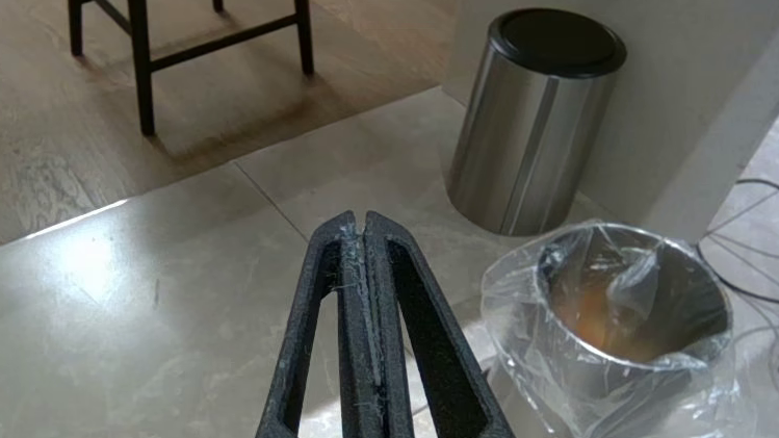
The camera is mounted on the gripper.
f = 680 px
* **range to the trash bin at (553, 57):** 97.3 centimeters
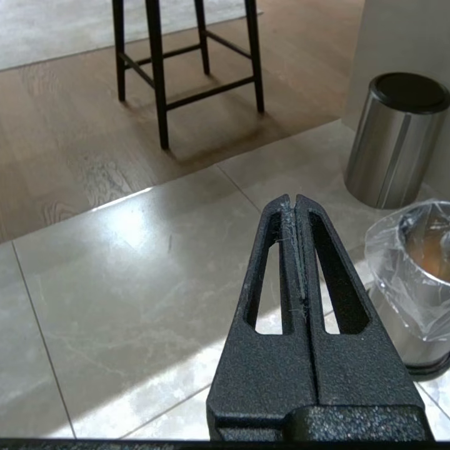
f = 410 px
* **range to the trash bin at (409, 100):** 97.6 centimeters
